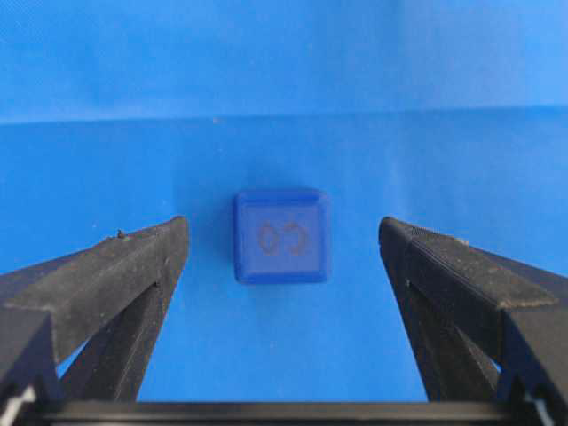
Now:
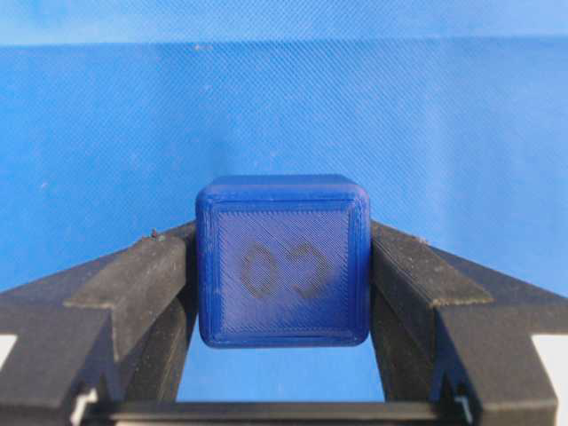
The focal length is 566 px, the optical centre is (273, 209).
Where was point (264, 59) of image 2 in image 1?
[265, 126]
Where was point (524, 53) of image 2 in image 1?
[465, 120]
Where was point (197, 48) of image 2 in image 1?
[214, 118]
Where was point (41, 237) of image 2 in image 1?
hidden
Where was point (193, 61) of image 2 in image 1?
[212, 128]
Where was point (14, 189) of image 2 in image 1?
[71, 226]
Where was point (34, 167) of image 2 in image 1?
[87, 209]
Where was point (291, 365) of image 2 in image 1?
[288, 366]
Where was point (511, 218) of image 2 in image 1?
hidden
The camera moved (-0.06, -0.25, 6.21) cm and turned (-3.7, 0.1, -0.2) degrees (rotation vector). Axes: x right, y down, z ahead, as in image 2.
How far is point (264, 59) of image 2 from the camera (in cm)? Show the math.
Same point in image 1: (265, 126)
Lens distortion: small
Without the rotation = (265, 126) rotated by (3.7, -0.1, 0.2) degrees = (264, 88)
Disparity in y = 88 - 59 = 29 px
Pixels from centre = 88 - 209 = -121 px
Depth = (focal length × move down - pixels from centre × move ahead) / disparity = (566 × (-0.25) - (-121) × 6.21) / 29 = (-141.5 - (-751.41)) / 29 = 609.91 / 29 = 21.0 cm
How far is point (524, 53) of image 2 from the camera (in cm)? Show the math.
Same point in image 1: (465, 120)
Lens distortion: small
Without the rotation = (465, 120) rotated by (3.7, -0.1, 0.2) degrees = (467, 83)
Disparity in x = 467 - 524 = -57 px
Pixels from centre = 467 - 273 = 194 px
Depth = (focal length × move right - pixels from centre × move ahead) / disparity = (566 × (-0.06) - 194 × 6.21) / (-57) = (-33.96 - 1204.74) / (-57) = -1238.7 / (-57) = 21.7 cm
